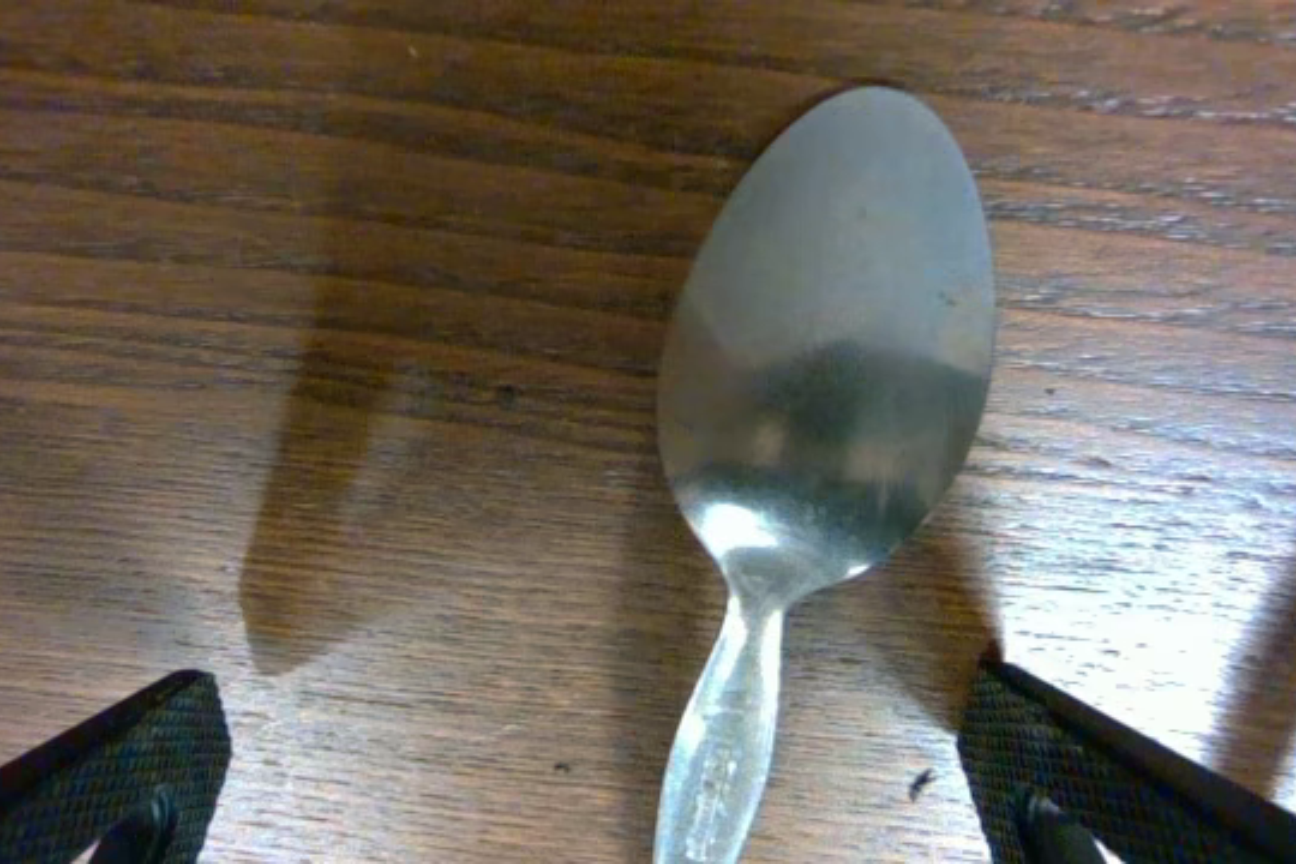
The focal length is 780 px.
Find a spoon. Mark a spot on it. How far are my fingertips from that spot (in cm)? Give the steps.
Where the fingertips would meet: at (592, 709), depth: about 9.5 cm
Spoon: at (829, 339), depth: about 7.2 cm
Forward = object depth - fingertip depth = 7.2 - 9.5 = -2.3 cm
Right of the fingertips: about 2.2 cm
Down from the fingertips: about -4.2 cm
Straight-line distance = sqrt(forward^2 + right^2 + down^2) = sqrt((-2.3)^2 + 2.2^2 + (-4.2)^2) = 5.3 cm
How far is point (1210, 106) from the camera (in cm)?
6.9
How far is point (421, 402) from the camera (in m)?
0.087
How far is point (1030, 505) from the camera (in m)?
0.086
